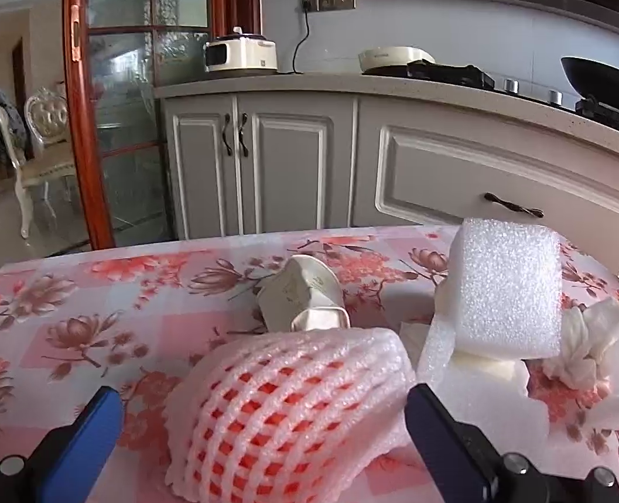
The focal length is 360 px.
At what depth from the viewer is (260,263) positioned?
342 mm

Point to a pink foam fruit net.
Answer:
(288, 421)

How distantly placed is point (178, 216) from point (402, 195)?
89.1 centimetres

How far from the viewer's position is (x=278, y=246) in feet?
1.242

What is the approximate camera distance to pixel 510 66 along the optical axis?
948 mm

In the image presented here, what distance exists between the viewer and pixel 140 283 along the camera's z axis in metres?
0.301

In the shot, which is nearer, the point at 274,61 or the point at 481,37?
the point at 481,37

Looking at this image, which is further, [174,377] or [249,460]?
[174,377]

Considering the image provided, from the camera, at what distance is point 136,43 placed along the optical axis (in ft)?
3.767

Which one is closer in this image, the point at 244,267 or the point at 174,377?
the point at 174,377

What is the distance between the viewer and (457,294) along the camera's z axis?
0.572 feet

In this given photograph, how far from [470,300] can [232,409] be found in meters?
0.126

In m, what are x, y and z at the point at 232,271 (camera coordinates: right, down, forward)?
(-0.070, 0.018, 0.327)

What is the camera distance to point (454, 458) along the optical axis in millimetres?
78

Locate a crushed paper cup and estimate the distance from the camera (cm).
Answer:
[304,291], 21.5 cm

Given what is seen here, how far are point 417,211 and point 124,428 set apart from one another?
72.4 centimetres

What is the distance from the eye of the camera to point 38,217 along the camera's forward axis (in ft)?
7.044

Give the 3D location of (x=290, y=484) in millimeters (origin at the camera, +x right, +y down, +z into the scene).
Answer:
(-5, 82, 108)

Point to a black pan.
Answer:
(616, 88)

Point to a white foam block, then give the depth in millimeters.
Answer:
(505,296), 165 millimeters

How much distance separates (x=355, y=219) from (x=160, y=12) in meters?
1.209
